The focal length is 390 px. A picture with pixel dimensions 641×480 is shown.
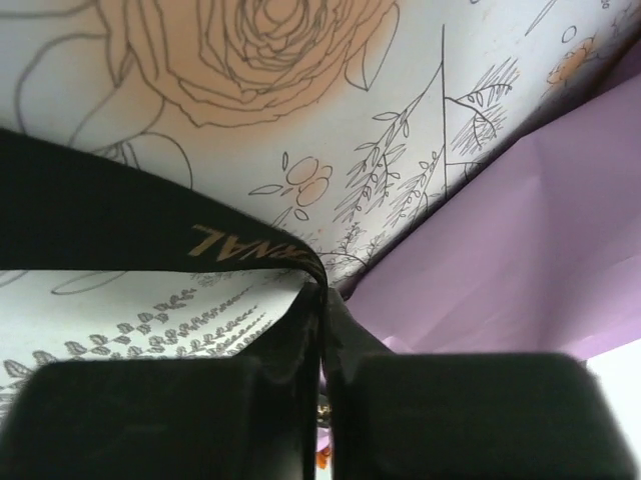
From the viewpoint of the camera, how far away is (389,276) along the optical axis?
174 millimetres

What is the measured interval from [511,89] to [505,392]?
10.8 centimetres

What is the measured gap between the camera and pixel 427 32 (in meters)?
0.071

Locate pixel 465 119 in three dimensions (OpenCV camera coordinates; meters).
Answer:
(0.042, -0.035, 0.112)

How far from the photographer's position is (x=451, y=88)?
0.092 metres

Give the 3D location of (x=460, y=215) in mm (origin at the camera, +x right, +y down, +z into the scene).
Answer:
(58, -10, 159)

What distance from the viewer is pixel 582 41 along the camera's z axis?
4.53 inches

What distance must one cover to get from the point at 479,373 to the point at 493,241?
0.134 metres

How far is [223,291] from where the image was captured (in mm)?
108

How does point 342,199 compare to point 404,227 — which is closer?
point 342,199

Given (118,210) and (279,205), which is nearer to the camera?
(118,210)

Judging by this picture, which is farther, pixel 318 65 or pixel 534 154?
pixel 534 154

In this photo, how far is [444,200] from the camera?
0.539ft

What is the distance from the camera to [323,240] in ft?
0.397

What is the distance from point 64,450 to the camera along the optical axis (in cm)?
2.9

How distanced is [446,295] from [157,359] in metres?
0.144
